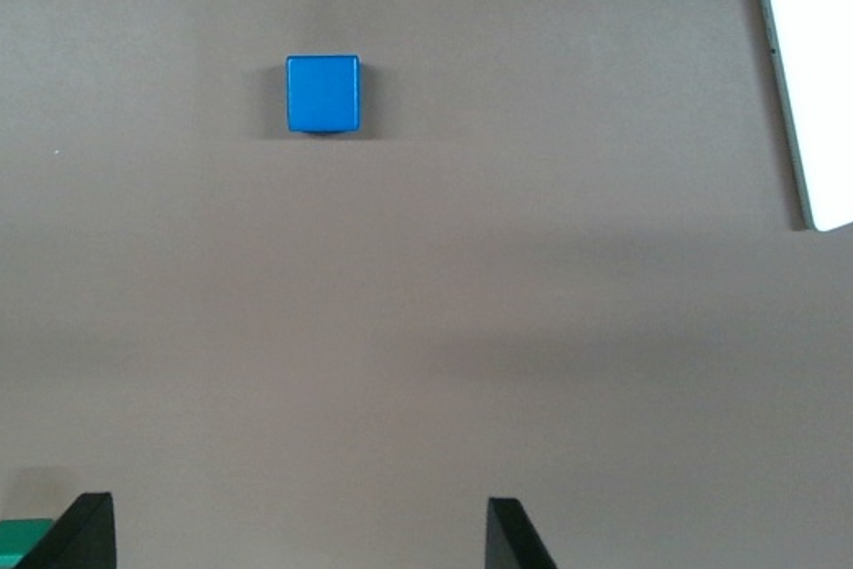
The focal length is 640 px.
What width must the gripper clear to close on the bright blue block located at <320, 82>?

4.9 centimeters

Find the depth of the bright blue block located at <320, 82>.

42.7 centimeters

